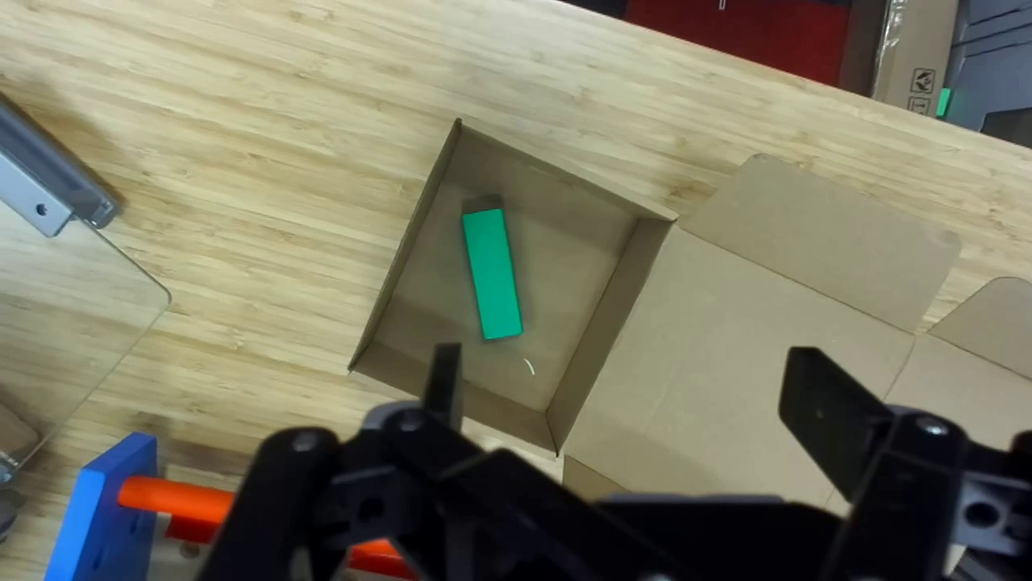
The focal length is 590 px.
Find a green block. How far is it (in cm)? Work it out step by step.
Pixel: (481, 223)
Endpoints: (481, 211), (504, 337)
Span in the image = √((504 - 481)² + (337 - 211)²) = 128 px
Physical span ≈ 9.0 cm
Distance = focal length × physical span / span in the image = 590 × 9.0 / 128 = 41.5 cm
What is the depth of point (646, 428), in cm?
37.2
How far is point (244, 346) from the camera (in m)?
0.43
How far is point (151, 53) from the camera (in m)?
0.39
